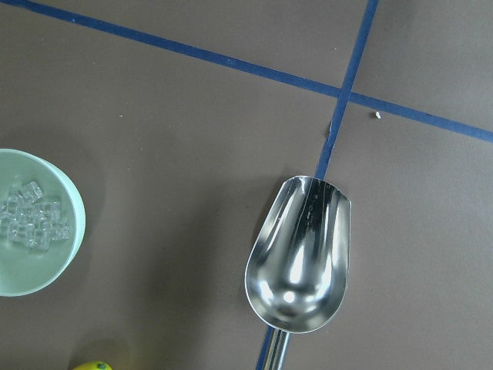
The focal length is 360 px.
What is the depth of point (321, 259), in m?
0.358
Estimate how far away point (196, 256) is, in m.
0.376
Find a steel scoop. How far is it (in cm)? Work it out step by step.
Pixel: (298, 261)
Endpoints: (294, 332), (300, 176)
Apparent size = √((300 − 294)² + (332 − 176)²) = 156 px
True size ≈ 15.4 cm
Depth = focal length × true size ÷ apparent size = 360 × 15.4 ÷ 156 = 35.5 cm
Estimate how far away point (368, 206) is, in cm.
36.9
